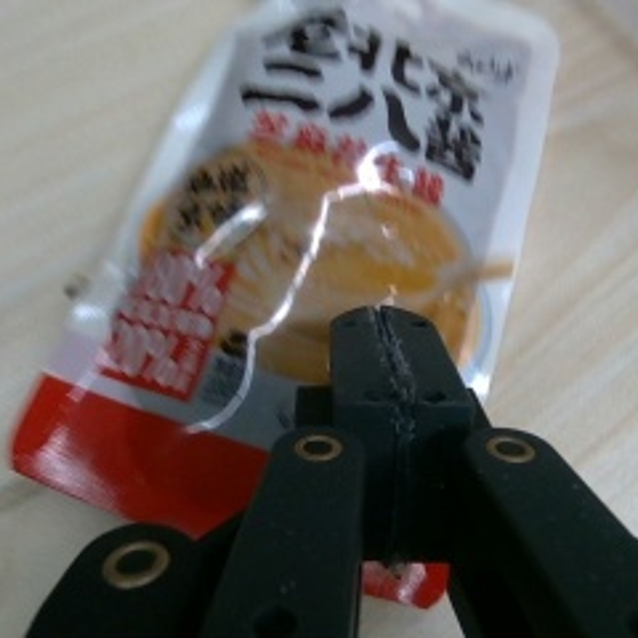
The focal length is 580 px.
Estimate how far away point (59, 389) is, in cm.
12.6
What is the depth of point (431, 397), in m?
0.08
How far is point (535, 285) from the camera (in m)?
0.15
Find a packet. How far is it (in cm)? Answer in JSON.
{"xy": [333, 198], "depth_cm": 13.4}
